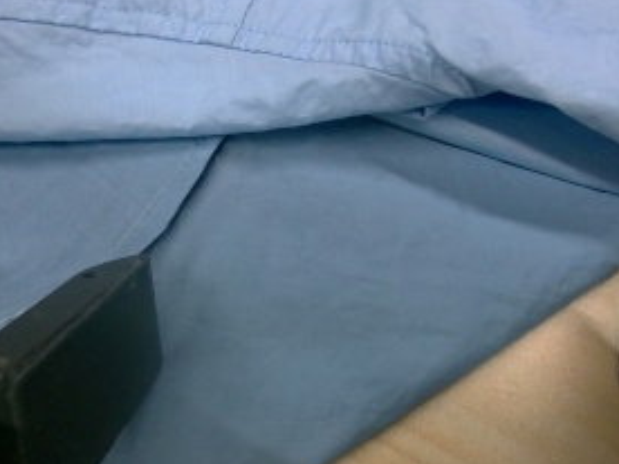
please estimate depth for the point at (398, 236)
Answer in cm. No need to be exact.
9

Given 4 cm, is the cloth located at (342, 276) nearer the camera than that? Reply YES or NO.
NO

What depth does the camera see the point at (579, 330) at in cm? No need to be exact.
9

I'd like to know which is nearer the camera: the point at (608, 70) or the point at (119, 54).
point at (608, 70)

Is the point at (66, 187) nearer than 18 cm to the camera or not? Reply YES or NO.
YES

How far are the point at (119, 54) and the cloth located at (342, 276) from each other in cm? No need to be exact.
6

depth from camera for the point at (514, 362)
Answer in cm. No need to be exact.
9

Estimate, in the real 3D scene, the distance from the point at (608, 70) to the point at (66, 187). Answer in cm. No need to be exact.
10

